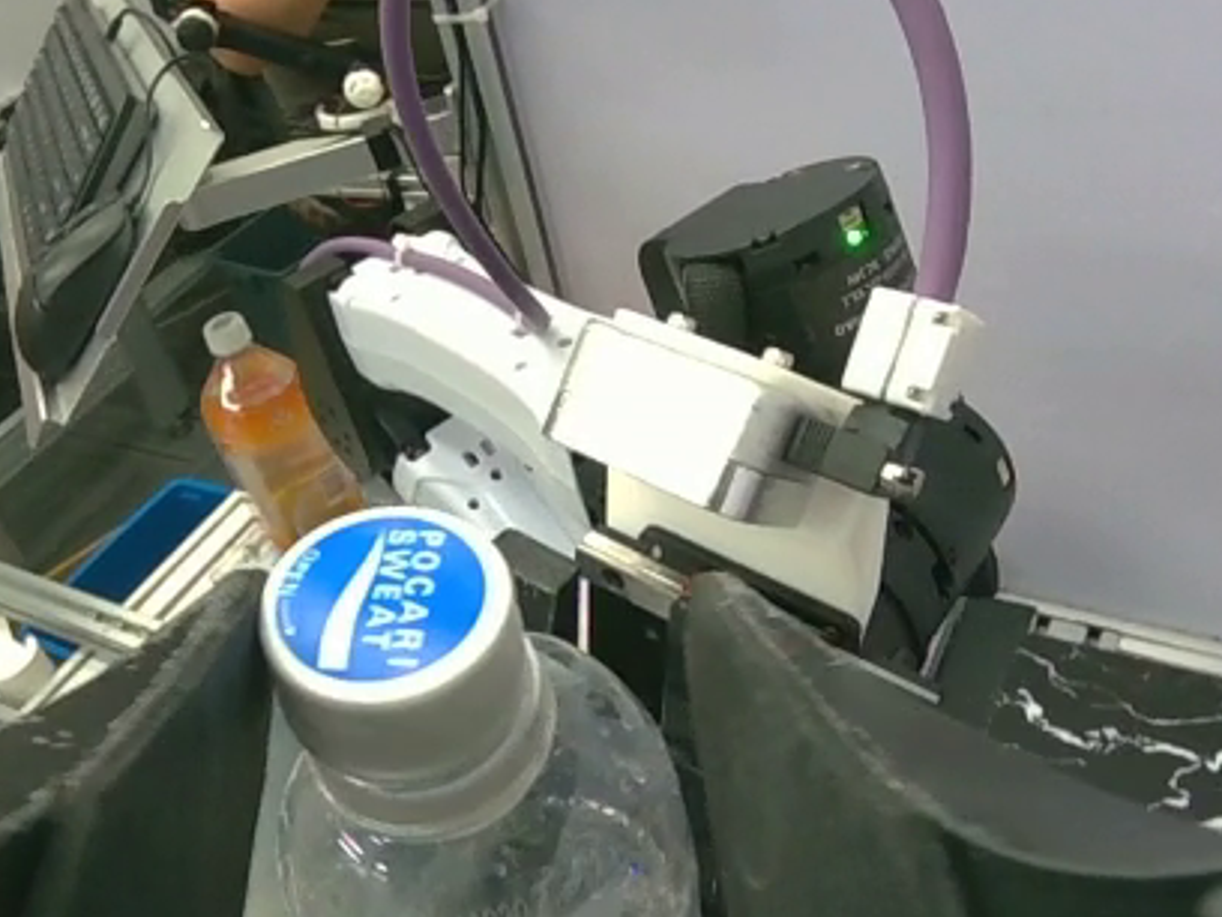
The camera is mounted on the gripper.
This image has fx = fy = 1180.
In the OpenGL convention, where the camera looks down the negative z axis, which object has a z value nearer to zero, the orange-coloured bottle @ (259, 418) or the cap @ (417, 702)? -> the cap
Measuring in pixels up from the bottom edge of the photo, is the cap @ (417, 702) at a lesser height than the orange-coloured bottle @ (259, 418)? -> yes
